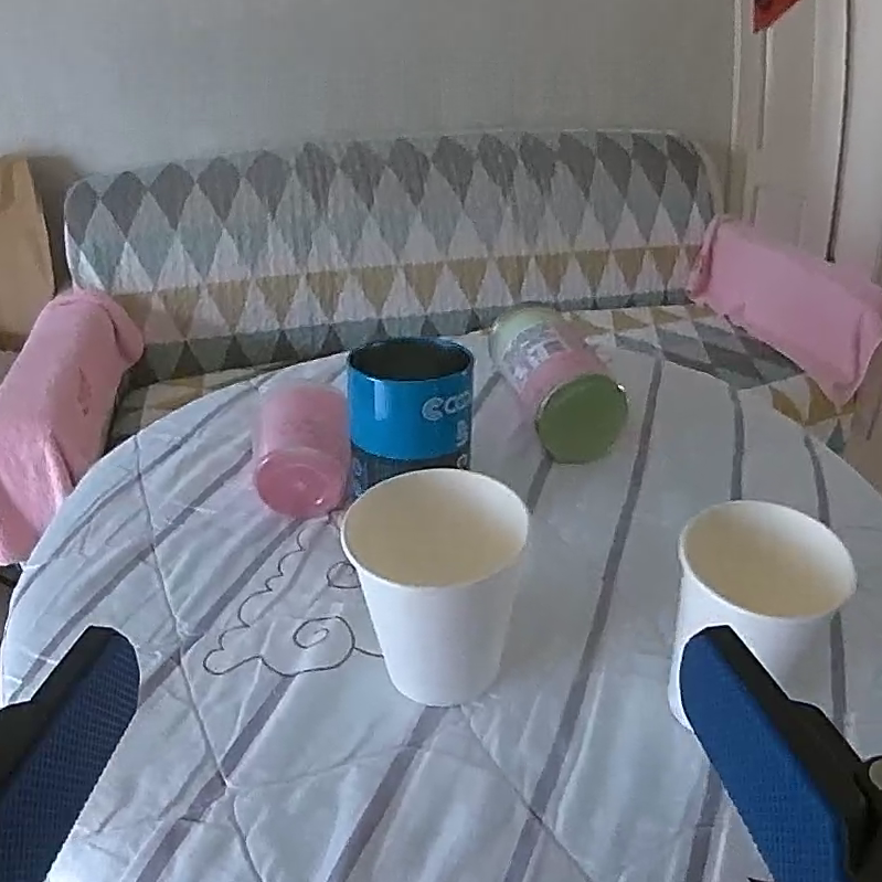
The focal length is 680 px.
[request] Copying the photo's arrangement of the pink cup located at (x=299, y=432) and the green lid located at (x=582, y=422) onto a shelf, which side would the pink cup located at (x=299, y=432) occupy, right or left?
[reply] Left
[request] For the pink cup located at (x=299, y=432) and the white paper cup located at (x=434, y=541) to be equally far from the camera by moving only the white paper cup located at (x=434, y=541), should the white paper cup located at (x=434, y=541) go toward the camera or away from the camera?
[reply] Away from the camera
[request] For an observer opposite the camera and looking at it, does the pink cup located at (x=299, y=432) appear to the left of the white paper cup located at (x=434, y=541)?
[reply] No
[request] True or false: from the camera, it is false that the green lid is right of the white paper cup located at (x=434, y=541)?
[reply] False
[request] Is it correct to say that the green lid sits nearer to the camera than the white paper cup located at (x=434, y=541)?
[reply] No
